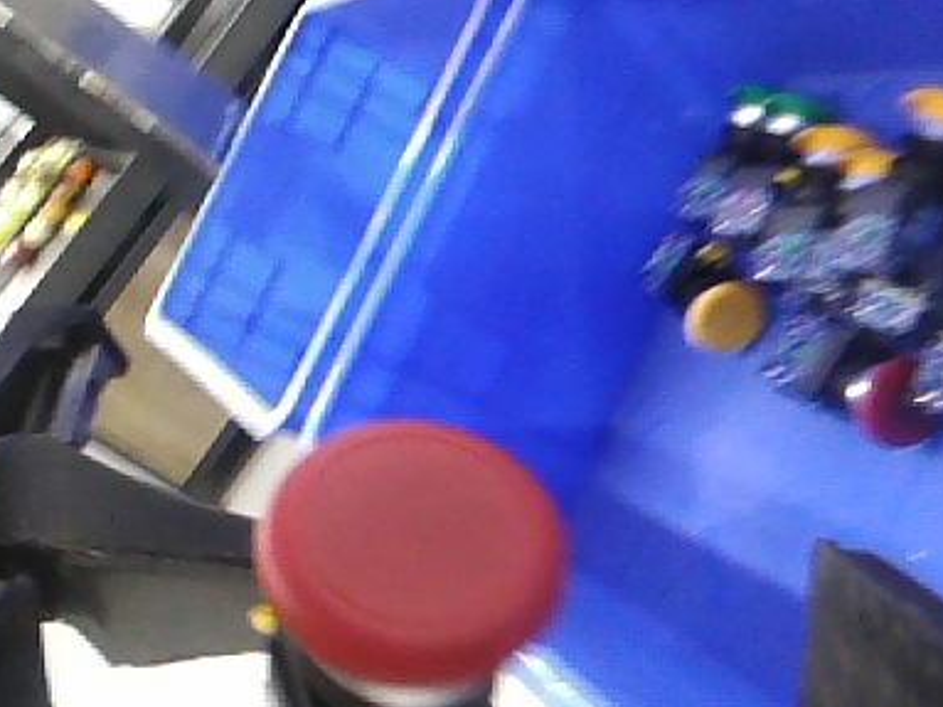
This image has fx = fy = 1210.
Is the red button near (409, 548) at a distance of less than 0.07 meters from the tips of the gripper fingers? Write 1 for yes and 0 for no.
1
